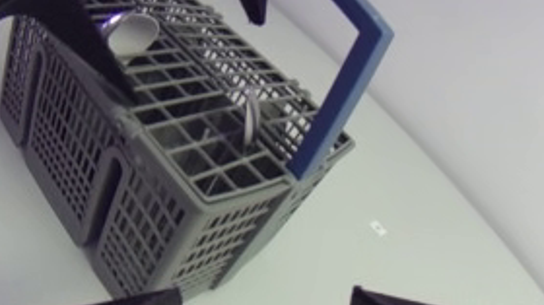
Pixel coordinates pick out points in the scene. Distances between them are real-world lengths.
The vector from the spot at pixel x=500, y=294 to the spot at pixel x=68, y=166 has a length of 51 cm.
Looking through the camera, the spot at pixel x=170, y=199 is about 19 cm away.
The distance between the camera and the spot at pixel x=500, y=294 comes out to 49 cm.
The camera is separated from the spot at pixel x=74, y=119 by 23 cm.
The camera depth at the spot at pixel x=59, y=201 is 26 cm.
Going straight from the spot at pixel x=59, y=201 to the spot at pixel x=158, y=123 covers 11 cm.
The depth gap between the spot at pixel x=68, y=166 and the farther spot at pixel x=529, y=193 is 35 cm.
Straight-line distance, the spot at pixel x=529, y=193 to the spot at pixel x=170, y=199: 59 cm.
